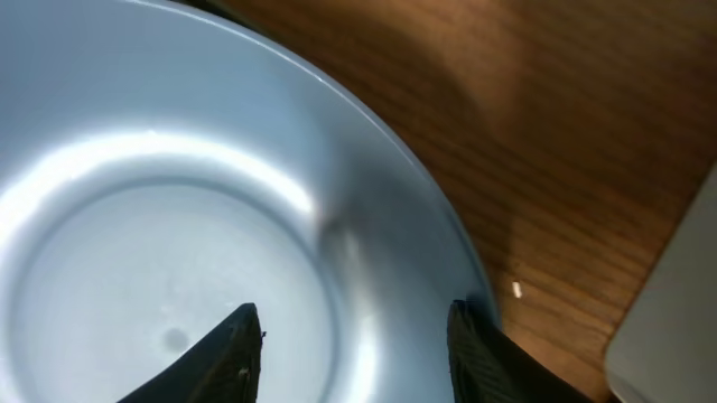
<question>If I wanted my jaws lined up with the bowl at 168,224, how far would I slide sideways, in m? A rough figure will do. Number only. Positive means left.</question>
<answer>+0.06</answer>
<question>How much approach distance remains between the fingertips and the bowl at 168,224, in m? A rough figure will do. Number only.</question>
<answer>0.04</answer>
